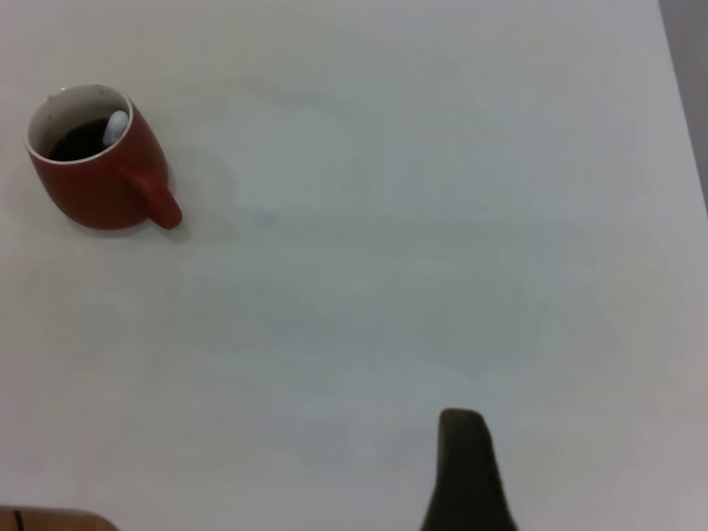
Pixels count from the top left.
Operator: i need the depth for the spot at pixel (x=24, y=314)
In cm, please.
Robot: 52.6 cm
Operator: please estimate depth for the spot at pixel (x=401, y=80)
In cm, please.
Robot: 64.4 cm
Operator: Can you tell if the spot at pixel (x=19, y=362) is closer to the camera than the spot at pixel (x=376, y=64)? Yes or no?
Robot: Yes
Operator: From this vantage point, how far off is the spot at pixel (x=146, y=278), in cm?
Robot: 54.1 cm
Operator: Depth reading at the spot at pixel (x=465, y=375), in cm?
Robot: 49.7 cm
